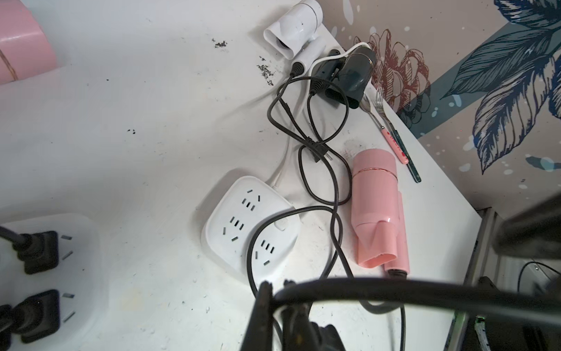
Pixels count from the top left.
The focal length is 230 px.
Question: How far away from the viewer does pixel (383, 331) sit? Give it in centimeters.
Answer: 32.0

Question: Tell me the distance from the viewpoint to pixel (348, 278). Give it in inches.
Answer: 2.6

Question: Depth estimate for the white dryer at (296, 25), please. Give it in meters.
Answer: 0.425

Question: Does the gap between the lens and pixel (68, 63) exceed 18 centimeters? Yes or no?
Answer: yes

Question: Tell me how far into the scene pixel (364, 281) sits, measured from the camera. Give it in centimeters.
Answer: 6.1

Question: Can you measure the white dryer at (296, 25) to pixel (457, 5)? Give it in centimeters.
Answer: 32.5

